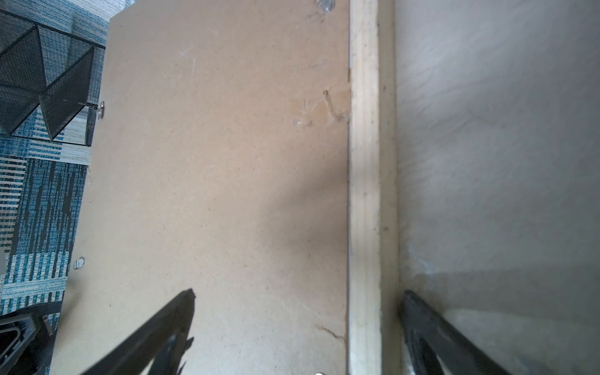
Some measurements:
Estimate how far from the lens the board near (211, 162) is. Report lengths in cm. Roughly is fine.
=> Its depth is about 16 cm.
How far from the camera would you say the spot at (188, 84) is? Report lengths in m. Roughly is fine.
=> It's about 0.18 m away.
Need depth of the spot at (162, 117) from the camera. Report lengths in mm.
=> Its depth is about 197 mm.
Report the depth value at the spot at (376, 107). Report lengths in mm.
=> I'd estimate 100 mm.
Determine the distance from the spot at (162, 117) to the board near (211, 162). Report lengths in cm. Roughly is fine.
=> Around 9 cm.
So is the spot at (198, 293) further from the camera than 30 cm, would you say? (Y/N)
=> N.
